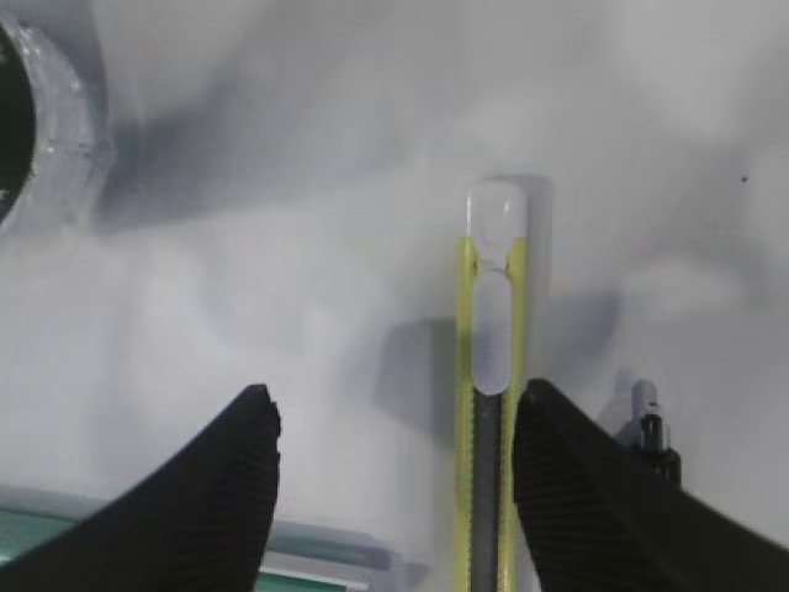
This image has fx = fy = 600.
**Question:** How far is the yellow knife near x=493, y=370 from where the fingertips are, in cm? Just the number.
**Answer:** 2.9

